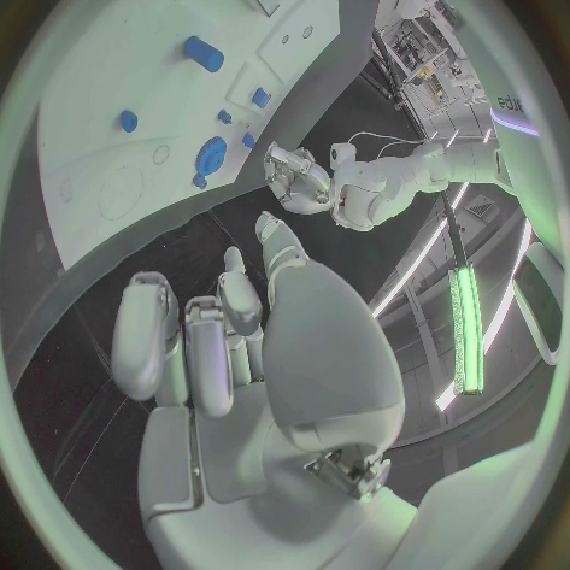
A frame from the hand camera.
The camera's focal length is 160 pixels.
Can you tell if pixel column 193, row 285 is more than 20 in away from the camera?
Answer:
yes
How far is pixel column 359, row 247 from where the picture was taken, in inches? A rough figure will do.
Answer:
43
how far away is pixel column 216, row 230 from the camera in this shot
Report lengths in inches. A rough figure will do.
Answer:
31
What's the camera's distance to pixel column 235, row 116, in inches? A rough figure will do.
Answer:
8
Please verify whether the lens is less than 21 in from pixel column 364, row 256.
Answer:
no
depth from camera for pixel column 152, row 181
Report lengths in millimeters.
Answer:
155
